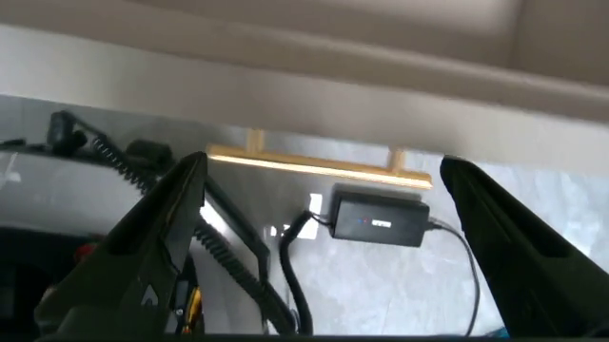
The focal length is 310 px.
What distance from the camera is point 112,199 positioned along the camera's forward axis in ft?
1.266

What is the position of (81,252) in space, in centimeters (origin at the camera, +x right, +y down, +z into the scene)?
(-28.1, 10.5, 39.4)

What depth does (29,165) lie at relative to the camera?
0.368 meters

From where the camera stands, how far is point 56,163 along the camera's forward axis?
37.2 cm

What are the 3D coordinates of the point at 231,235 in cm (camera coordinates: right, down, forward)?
(-9.4, 8.6, 41.0)

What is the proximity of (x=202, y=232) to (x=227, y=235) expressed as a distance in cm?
3.5

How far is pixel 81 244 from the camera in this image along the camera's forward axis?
0.396m

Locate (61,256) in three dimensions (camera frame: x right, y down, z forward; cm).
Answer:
(-30.7, 11.0, 39.4)

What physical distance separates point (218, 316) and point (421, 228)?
0.454 meters

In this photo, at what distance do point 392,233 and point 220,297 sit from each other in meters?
0.401

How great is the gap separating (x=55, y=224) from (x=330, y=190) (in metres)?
0.458

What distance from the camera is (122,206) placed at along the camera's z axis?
0.388 metres

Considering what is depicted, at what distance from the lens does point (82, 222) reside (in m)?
0.392

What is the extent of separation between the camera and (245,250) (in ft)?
1.379

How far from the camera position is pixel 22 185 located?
14.70 inches

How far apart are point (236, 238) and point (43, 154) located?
0.252 m

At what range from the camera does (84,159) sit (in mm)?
380

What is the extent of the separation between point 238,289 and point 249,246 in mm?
61
